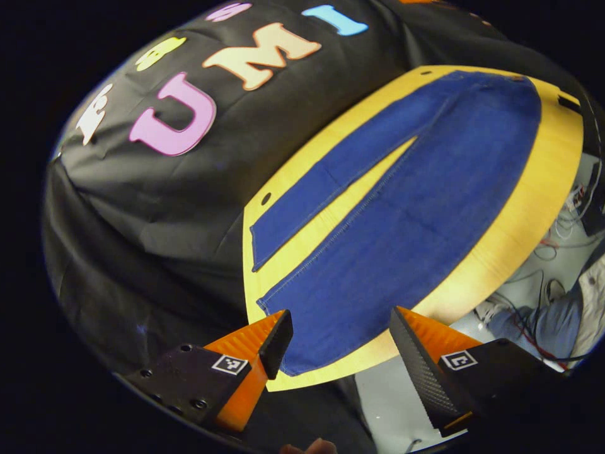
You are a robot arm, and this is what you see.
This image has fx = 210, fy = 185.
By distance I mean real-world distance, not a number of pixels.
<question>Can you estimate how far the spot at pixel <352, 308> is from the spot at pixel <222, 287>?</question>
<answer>~34.3 inches.</answer>
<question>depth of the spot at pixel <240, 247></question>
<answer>~37.9 inches.</answer>
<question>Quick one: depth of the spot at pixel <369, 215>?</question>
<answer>~12.9 inches.</answer>
